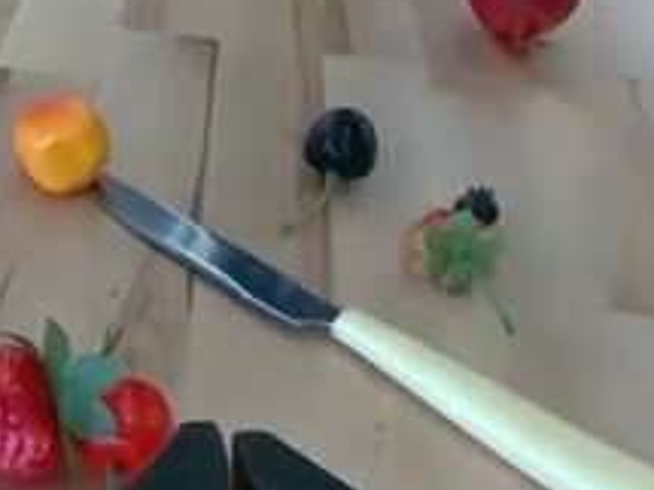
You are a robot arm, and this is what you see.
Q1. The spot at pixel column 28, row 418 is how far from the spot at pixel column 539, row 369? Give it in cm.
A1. about 15.4 cm

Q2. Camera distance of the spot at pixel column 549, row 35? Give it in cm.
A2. about 48.1 cm

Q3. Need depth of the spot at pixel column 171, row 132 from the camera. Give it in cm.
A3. about 36.1 cm

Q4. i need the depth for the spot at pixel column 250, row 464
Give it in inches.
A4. about 3.7 in

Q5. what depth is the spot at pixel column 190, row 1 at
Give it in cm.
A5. about 44.3 cm

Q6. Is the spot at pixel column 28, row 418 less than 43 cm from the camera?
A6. yes

